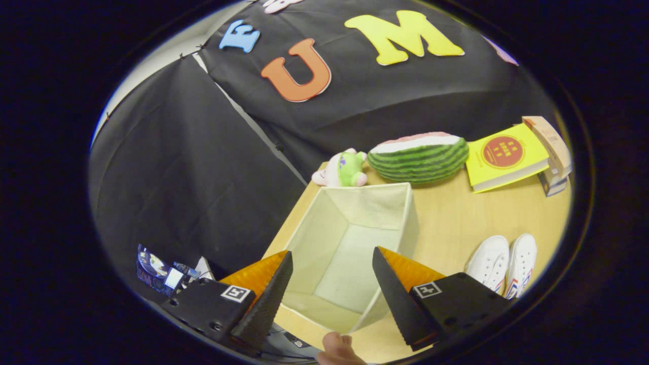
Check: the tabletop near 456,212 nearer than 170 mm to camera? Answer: No.
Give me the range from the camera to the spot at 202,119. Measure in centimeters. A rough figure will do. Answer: Around 59 cm.
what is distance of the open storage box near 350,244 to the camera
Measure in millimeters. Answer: Around 367 mm.
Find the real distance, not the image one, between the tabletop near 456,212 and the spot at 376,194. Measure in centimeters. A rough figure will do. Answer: Around 22 cm.
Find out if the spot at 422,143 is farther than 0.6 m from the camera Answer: No.
